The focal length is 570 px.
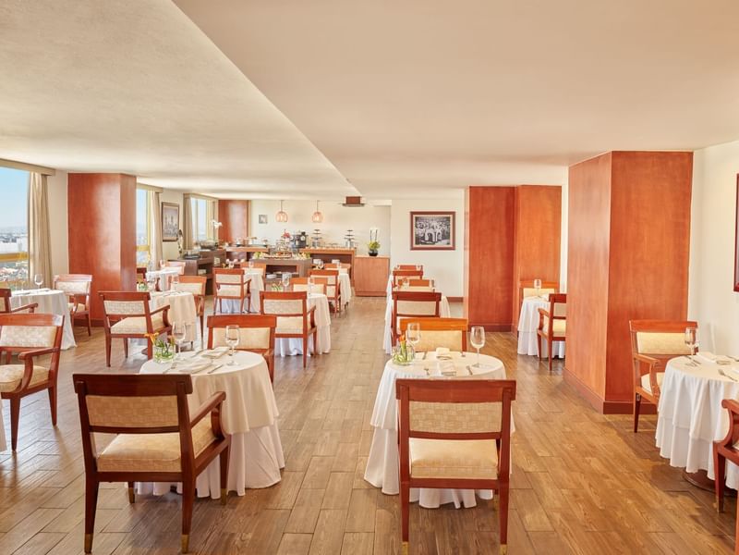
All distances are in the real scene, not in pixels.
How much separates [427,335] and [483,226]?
19.2 feet

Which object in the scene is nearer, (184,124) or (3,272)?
(184,124)

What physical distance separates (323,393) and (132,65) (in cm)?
370

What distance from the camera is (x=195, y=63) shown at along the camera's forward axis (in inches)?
138

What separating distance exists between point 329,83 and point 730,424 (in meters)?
2.98

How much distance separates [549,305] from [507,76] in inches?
196

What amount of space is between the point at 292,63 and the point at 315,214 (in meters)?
14.2

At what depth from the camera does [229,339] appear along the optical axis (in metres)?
3.94

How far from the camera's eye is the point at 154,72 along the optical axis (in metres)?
3.71

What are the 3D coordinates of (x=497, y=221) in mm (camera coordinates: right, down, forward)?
(2247, -981, 10086)

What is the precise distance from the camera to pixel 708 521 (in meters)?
3.37

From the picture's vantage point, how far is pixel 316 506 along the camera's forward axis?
350 cm

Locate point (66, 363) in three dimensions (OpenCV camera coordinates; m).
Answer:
(-3.88, 1.09, 7.34)

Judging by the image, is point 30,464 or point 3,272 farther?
point 3,272

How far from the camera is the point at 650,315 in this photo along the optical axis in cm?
546

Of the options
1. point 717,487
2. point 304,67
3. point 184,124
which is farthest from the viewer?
point 184,124

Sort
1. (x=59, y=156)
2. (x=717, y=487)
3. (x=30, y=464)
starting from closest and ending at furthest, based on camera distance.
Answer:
(x=717, y=487), (x=30, y=464), (x=59, y=156)

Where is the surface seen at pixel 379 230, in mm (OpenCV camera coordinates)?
(320, -1538, 18938)

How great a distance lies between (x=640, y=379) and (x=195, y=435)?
3.65 metres

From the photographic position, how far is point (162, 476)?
115 inches

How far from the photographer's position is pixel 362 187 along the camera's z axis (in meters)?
11.1

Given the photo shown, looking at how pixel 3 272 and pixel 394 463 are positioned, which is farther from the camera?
pixel 3 272

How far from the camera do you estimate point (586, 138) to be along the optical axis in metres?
4.77
